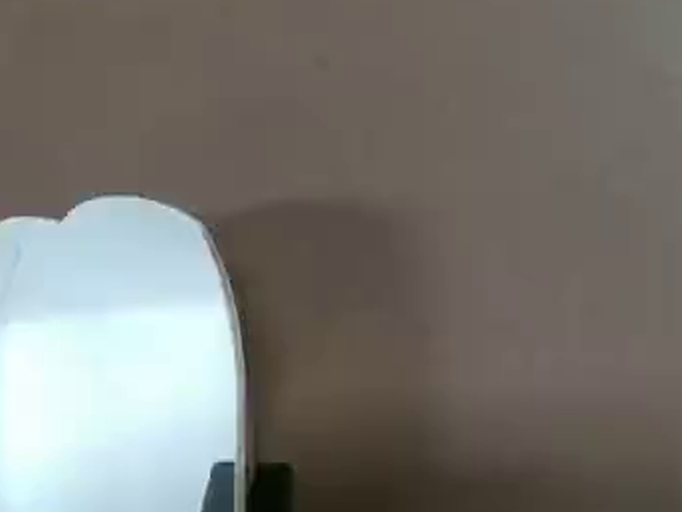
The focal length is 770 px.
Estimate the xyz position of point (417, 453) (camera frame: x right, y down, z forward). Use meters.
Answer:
(0.016, 0.041, 0.161)

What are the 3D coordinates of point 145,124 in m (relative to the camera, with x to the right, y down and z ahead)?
(-0.047, -0.032, 0.181)

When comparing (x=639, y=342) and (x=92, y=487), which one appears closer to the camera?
(x=639, y=342)

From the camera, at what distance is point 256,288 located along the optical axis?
6.76 inches

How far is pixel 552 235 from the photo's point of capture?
0.156 metres

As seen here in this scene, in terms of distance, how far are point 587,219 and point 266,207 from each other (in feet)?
0.223

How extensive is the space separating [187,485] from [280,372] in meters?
0.032

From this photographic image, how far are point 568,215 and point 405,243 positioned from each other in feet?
0.109

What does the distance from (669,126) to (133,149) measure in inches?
4.63

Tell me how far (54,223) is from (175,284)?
0.109 feet

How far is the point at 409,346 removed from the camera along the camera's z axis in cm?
16.3

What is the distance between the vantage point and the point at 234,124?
6.90 inches

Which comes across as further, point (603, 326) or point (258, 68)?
point (258, 68)

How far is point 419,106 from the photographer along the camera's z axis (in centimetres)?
16.4

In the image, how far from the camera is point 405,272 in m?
0.164

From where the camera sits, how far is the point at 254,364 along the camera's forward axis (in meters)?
0.171

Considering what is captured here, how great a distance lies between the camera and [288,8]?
6.82 inches

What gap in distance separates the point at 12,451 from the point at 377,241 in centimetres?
10.0

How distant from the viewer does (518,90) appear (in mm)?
159

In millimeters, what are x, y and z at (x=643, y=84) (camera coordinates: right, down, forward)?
(59, -34, 153)
